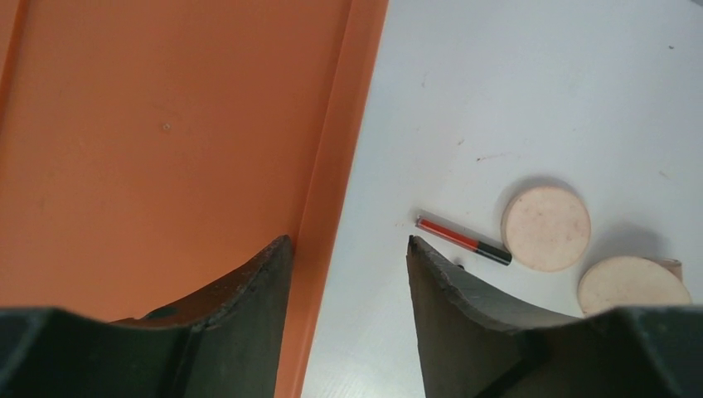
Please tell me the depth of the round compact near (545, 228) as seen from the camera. 36.1cm
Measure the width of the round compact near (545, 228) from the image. 9.3cm
